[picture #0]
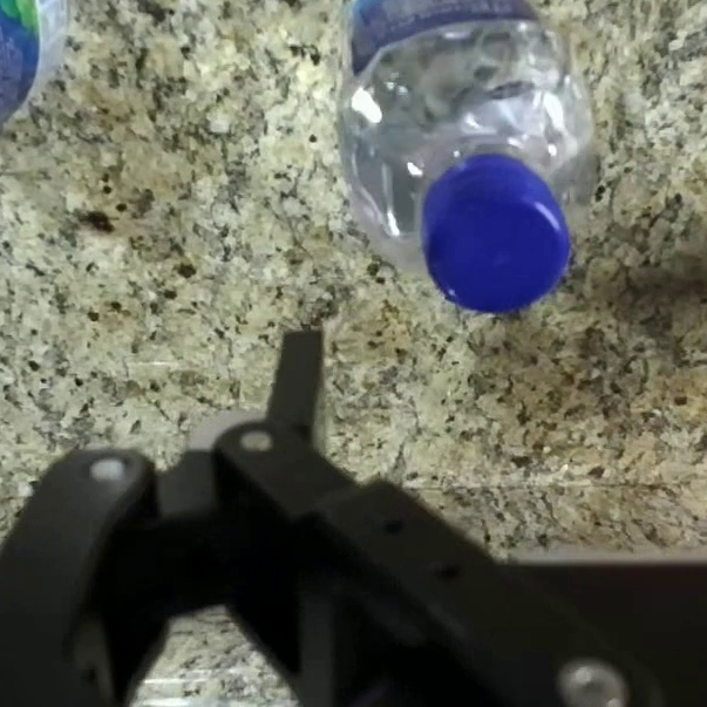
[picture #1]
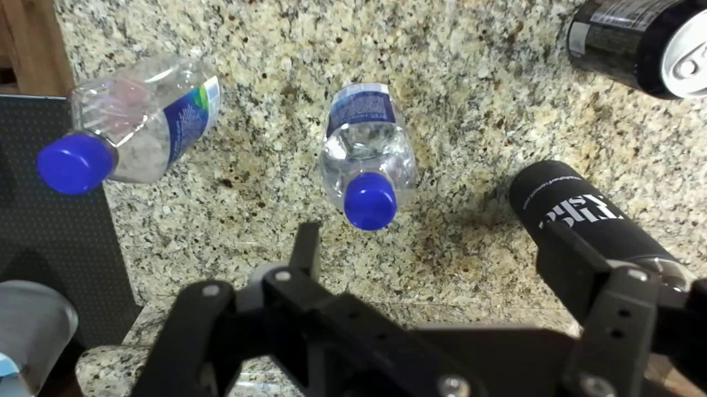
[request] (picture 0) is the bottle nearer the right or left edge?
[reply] right
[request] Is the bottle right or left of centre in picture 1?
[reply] left
